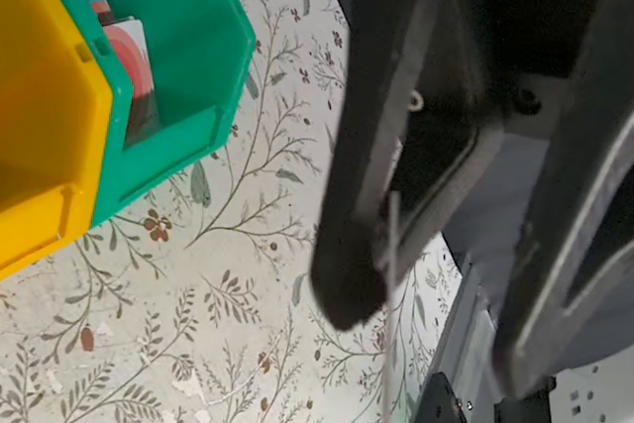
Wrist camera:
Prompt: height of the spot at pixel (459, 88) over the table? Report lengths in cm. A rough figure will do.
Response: 22

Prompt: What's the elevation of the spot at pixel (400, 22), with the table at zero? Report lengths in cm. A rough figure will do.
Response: 23

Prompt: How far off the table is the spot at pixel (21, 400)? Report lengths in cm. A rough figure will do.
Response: 0

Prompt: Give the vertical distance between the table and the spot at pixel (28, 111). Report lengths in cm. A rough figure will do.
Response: 5

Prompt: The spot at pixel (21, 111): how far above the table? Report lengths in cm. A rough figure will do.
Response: 4

